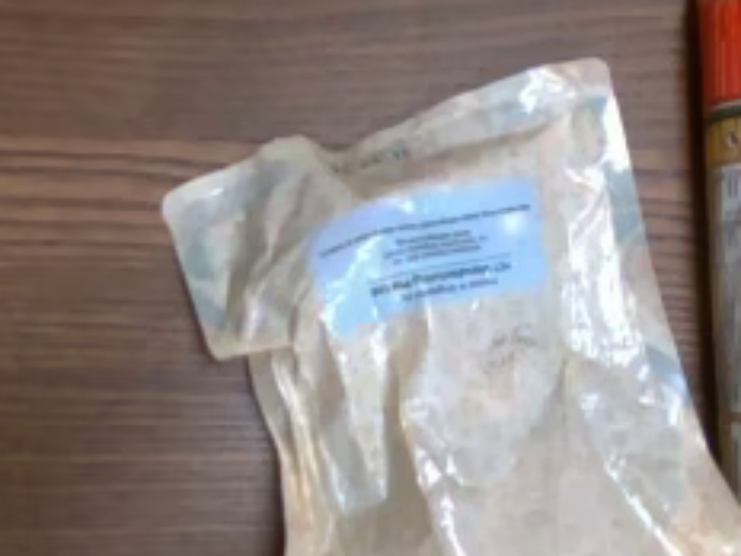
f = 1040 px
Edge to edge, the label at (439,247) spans 3.3 cm.
